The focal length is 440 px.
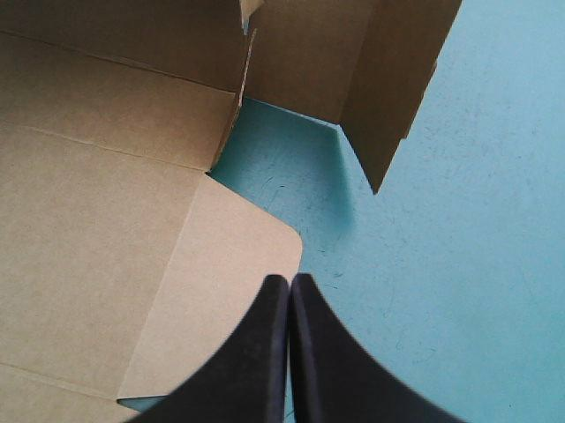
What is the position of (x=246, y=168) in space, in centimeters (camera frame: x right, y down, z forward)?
(-3.1, -2.0, 38.7)

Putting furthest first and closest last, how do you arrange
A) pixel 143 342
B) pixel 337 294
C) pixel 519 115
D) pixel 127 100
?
1. pixel 519 115
2. pixel 127 100
3. pixel 337 294
4. pixel 143 342

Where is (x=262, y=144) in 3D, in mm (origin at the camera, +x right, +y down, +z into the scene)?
(-17, -43, 402)

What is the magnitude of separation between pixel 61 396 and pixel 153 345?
0.06 m

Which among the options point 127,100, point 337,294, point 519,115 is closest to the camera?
point 337,294

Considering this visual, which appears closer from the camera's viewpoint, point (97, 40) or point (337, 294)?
point (337, 294)

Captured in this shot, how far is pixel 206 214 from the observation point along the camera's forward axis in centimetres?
35.6

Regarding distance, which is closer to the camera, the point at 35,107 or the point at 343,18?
the point at 343,18

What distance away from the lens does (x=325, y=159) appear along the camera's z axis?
15.85 inches

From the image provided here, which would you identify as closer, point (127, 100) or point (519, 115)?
point (127, 100)

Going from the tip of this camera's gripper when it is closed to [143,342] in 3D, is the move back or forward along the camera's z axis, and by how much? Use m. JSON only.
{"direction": "forward", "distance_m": 0.180}

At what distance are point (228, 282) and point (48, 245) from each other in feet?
0.44

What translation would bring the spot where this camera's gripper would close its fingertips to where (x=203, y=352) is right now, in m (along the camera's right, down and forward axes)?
(-0.055, 0.081, 0.182)

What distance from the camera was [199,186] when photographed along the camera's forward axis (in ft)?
1.20

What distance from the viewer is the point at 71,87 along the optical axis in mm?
395

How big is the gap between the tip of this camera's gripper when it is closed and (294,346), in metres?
0.02

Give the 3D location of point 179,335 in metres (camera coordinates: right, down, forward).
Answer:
(-0.071, 0.102, 0.308)

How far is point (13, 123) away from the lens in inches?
14.56

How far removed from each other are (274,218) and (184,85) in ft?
0.52

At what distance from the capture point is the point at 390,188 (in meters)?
0.40

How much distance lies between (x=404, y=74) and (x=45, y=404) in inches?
12.34

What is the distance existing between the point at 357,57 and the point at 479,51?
0.748ft

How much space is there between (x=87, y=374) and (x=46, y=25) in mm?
304

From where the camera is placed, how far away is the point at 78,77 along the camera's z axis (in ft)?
1.31

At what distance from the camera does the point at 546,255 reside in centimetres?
38.8

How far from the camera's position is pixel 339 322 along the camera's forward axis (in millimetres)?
93

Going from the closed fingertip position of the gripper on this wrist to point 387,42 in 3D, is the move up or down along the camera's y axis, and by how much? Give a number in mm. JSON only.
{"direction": "up", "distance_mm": 137}
